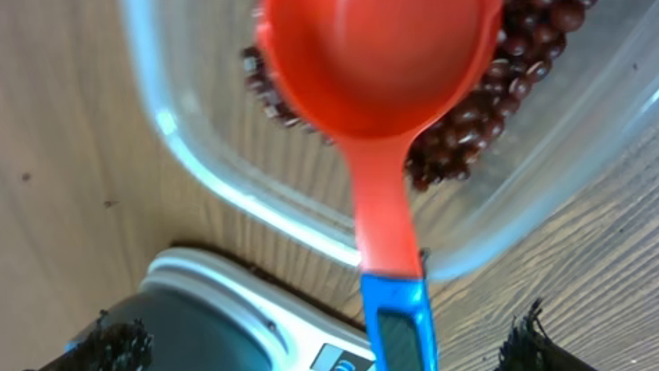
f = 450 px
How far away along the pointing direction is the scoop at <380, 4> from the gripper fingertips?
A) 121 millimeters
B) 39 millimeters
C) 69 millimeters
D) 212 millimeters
C
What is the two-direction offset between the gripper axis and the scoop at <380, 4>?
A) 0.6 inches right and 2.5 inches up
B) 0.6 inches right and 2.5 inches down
A
